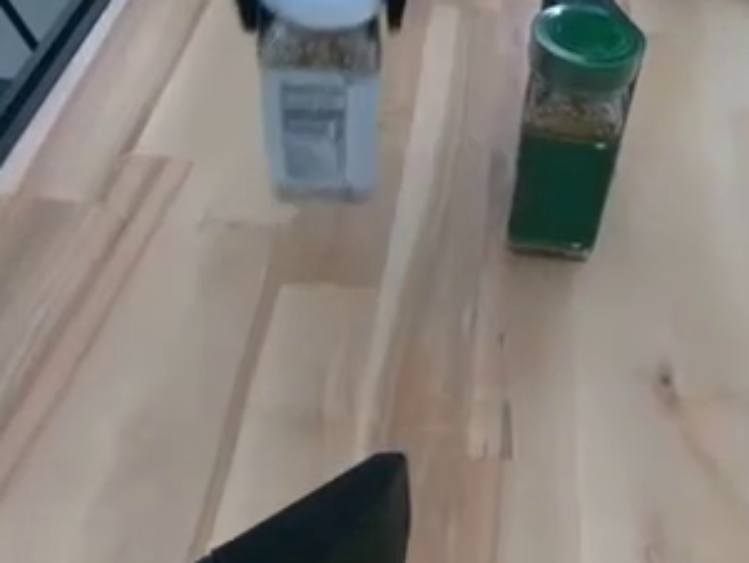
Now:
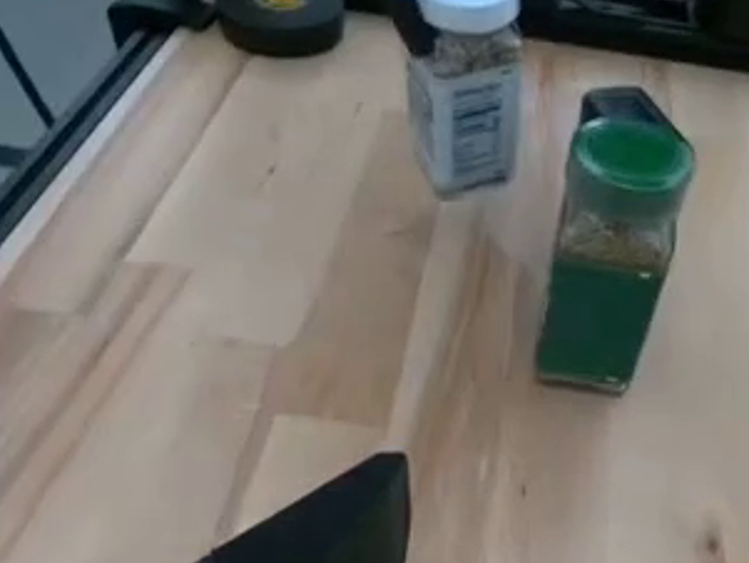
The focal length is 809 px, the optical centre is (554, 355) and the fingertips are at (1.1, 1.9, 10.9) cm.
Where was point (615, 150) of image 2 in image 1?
[571, 32]
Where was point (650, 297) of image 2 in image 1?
[607, 168]
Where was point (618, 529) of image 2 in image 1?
[583, 372]
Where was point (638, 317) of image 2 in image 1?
[597, 187]
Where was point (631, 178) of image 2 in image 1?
[587, 56]
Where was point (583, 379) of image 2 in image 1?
[550, 247]
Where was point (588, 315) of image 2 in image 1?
[553, 186]
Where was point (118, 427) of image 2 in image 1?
[143, 297]
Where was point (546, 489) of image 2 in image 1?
[520, 341]
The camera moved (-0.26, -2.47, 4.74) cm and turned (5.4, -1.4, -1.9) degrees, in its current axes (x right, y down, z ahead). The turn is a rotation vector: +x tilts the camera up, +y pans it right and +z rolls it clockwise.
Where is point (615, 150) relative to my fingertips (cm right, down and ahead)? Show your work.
In image 1: (571, 32)
Lens distortion: small
Corrected for the turn = (571, 32) rotated by (-5.4, 1.4, 1.9) degrees = (599, 118)
Parallax in y = 118 - 150 = -32 px
Pixels from centre = 118 - 355 = -237 px
Depth = (focal length * move down - pixels from centre * move ahead) / parallax = (809 * (-2.47) - (-237) * 4.74) / (-32) = (-1998.23 - (-1123.38)) / (-32) = -874.85 / (-32) = 27.3 cm
Right of the camera = (x - centre x) * depth / focal length = (615 - 554) * 27.3 / 809 = 2.1 cm
Down from the camera = (y - centre y) * depth / focal length = (150 - 355) * 27.3 / 809 = -6.9 cm
Offset = (right, down, depth) - fingertips = (2.1, -6.9, 27.3) - (1.1, 1.9, 10.9) = (1.0, -8.8, 16.4) cm
Is that point where the fingertips would close? no
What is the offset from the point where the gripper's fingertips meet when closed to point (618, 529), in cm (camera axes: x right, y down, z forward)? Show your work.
In image 1: (583, 372)
Lens distortion: small
Corrected for the turn = (583, 372) rotated by (-5.4, 1.4, 1.9) degrees = (601, 450)
Parallax in y = 450 - 529 = -79 px
Pixels from centre = 450 - 355 = 95 px
Depth = (focal length * move down - pixels from centre * move ahead) / parallax = (809 * (-2.47) - 95 * 4.74) / (-79) = (-1998.23 - 450.3) / (-79) = -2448.53 / (-79) = 31.0 cm
Right of the camera = (x - centre x) * depth / focal length = (618 - 554) * 31.0 / 809 = 2.5 cm
Down from the camera = (y - centre y) * depth / focal length = (529 - 355) * 31.0 / 809 = 6.7 cm
Offset = (right, down, depth) - fingertips = (2.5, 6.7, 31.0) - (1.1, 1.9, 10.9) = (1.4, 4.8, 20.1) cm
Is that point where the fingertips would close? no
